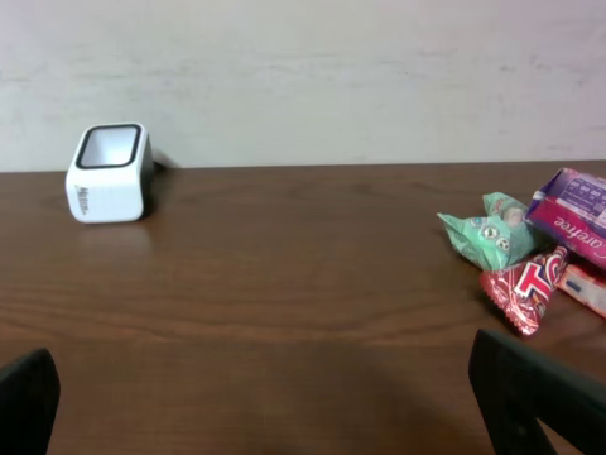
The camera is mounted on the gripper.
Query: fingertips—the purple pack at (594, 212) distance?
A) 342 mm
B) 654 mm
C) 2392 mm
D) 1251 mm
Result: A)
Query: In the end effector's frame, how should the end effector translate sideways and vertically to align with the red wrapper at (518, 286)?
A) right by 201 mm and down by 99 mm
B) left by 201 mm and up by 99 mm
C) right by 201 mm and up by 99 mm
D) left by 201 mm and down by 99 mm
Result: A)
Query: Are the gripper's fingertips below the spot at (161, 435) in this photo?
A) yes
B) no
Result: B)
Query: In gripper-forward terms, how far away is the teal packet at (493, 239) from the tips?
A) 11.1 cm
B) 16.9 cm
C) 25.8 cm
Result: C)
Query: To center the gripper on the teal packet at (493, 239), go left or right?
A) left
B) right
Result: B)
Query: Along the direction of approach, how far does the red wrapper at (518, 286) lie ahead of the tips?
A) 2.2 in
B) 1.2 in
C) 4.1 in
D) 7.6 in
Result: D)
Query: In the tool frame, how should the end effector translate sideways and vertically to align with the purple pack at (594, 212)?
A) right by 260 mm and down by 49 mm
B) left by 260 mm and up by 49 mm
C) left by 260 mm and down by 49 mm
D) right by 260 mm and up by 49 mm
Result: A)
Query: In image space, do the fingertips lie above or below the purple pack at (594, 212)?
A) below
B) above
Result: A)
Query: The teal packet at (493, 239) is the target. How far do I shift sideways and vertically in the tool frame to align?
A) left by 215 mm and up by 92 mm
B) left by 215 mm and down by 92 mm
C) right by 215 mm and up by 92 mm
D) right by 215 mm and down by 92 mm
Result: D)
